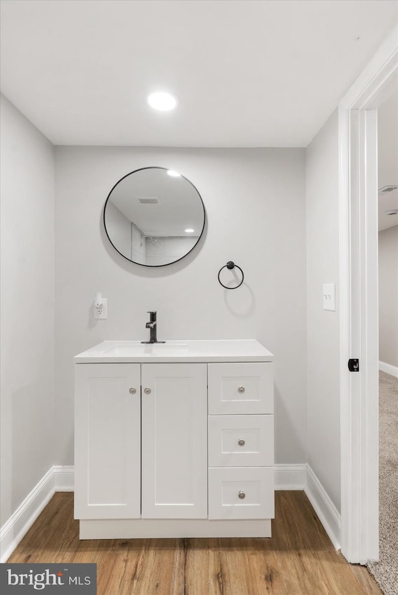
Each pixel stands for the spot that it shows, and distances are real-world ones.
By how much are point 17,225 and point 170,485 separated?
158cm

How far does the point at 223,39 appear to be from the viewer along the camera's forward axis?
139 cm

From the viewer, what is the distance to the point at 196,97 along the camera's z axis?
1785 mm

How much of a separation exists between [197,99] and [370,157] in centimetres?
89

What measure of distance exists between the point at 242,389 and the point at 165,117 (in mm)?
1536

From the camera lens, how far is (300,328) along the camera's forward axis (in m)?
2.40

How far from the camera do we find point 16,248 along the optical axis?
1.90 meters

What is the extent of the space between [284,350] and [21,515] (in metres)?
1.78

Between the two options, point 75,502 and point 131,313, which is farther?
point 131,313

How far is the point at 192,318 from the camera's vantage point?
240 centimetres

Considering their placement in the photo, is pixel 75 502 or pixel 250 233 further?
pixel 250 233

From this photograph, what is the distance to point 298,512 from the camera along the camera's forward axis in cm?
210

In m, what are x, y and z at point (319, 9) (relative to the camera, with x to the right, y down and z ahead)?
(0.42, -1.00, 1.25)

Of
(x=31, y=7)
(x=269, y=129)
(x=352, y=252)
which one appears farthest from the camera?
(x=269, y=129)

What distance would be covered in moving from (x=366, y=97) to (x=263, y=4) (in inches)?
25.4

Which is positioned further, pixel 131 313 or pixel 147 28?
pixel 131 313

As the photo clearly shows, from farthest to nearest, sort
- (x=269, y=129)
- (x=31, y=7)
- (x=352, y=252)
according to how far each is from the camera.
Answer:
(x=269, y=129)
(x=352, y=252)
(x=31, y=7)

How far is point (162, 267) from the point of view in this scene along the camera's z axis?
2.40 meters

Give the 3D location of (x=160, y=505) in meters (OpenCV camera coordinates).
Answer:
(-0.20, 1.07, 1.83)

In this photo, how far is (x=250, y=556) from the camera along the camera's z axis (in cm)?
174

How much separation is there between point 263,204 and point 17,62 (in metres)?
1.54

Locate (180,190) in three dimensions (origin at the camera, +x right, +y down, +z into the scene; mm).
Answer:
(-125, -705, 2367)

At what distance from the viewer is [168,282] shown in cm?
240
